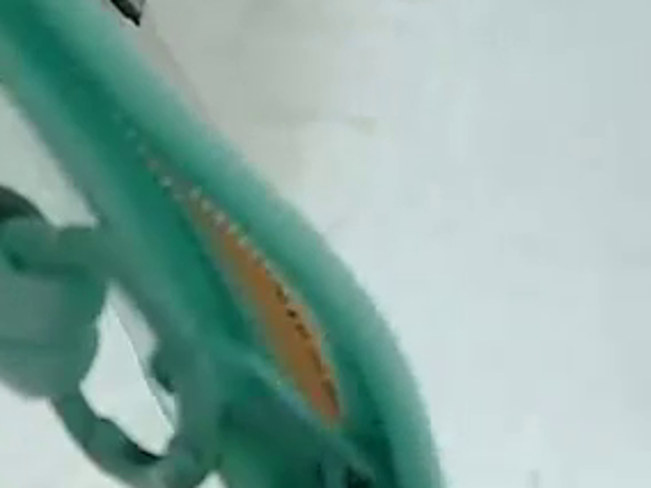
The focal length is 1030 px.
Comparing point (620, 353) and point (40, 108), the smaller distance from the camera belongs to point (40, 108).
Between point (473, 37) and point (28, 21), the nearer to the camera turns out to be point (28, 21).
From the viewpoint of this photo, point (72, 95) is 0.102 m away.
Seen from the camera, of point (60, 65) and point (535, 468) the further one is point (535, 468).
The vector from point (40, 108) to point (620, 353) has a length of 0.354 m.
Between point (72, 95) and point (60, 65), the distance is 0.003 m.
